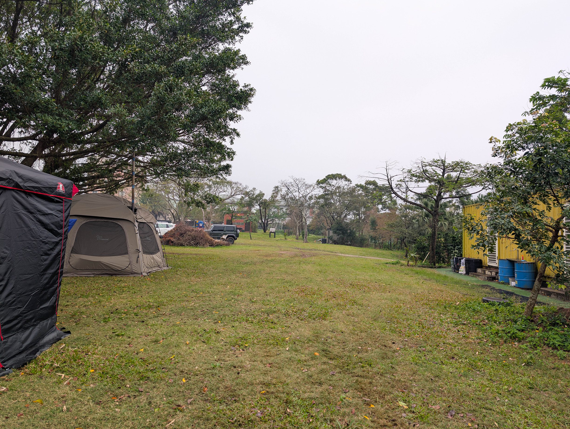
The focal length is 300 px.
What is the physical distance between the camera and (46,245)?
12.6 feet

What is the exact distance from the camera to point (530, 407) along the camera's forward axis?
281cm

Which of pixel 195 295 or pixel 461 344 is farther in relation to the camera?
pixel 195 295

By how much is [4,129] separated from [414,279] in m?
13.0

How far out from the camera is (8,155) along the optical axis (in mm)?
7715

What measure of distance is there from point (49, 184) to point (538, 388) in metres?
6.21

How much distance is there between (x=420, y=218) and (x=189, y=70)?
1734 centimetres

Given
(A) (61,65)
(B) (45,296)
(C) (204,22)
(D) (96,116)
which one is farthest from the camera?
(C) (204,22)

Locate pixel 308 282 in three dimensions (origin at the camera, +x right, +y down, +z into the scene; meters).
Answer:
(0.71, 2.02, 8.86)

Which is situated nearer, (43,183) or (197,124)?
(43,183)

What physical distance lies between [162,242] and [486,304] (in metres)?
19.5

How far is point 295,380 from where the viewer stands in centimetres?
321

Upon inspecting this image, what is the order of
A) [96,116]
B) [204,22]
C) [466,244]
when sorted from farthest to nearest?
[466,244] > [204,22] > [96,116]

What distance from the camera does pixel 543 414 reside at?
2701 mm

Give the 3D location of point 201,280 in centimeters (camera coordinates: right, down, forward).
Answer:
(-239, 190, 855)

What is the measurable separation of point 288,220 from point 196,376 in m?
48.2

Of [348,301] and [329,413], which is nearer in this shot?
[329,413]

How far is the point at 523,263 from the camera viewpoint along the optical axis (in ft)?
28.3

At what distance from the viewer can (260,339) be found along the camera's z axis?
434 cm

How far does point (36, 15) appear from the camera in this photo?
8.27 m

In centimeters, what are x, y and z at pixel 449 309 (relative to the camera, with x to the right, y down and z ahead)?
(340, 196, 616)

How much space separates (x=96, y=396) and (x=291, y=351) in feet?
7.13

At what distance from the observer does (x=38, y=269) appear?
3703 mm
